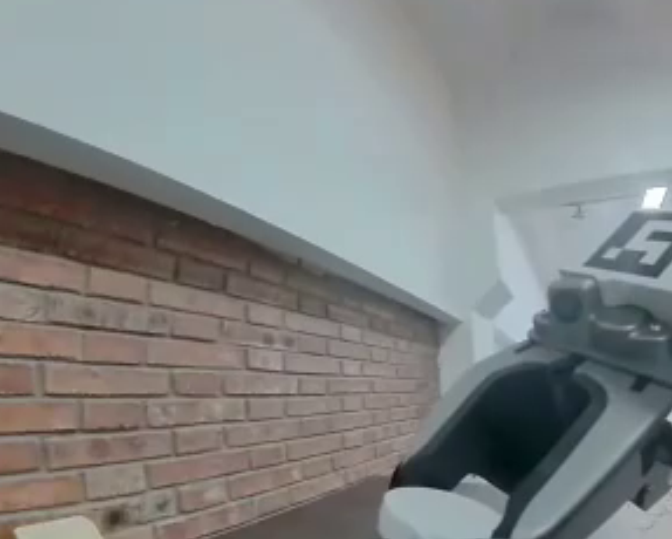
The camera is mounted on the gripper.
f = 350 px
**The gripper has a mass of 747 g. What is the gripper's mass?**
747 g

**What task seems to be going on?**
No clear task can be seen; the gripper doesn't appear to be handling anything identifiable.

**Would the spot at (436,526) be farther from the viewpoint than pixel (331,92)? True or false?**
false

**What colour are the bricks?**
Mostly reddish brown

**How far does pixel (298,479) sit from the spot at (436,526)?**
about 908 mm

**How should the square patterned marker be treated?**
Keep it clean and uncovered so that a camera can read it.

